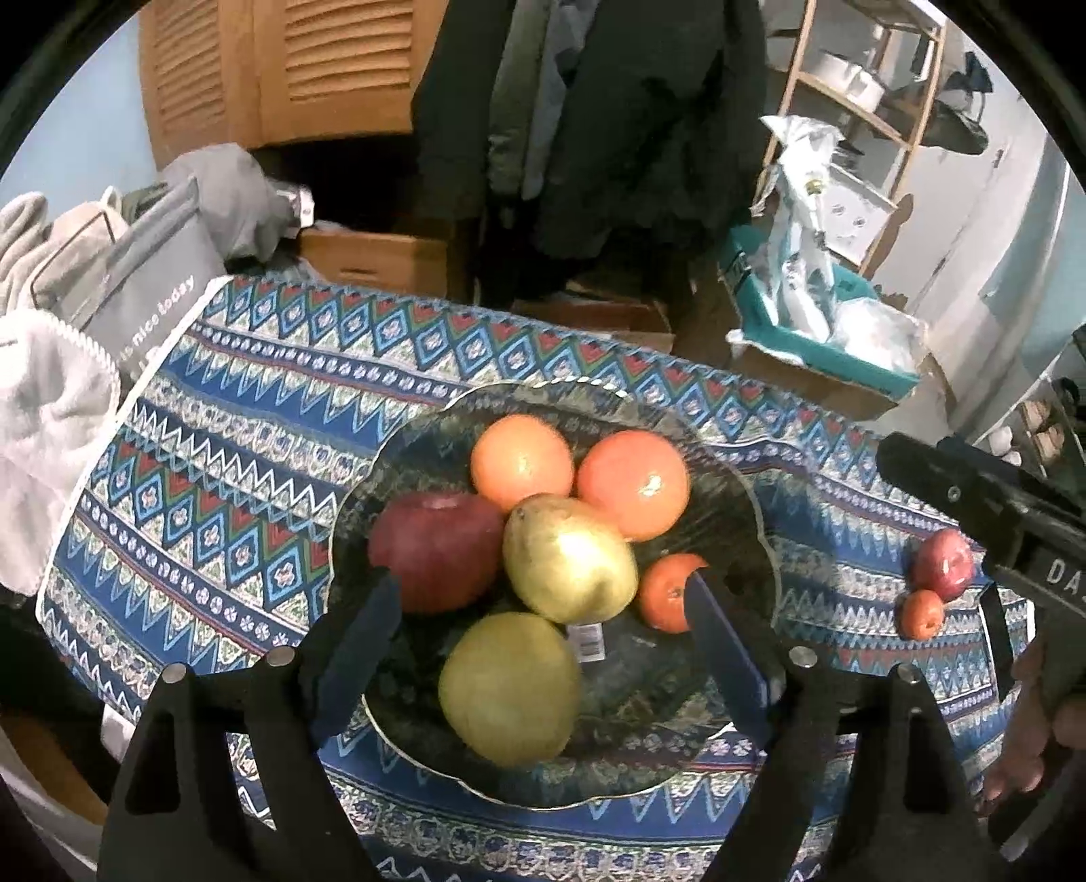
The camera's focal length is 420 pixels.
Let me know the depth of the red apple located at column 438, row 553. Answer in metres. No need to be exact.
0.19
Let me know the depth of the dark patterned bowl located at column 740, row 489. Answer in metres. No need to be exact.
0.23
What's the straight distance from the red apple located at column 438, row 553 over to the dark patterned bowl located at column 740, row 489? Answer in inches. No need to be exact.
7
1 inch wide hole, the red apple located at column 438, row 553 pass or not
No
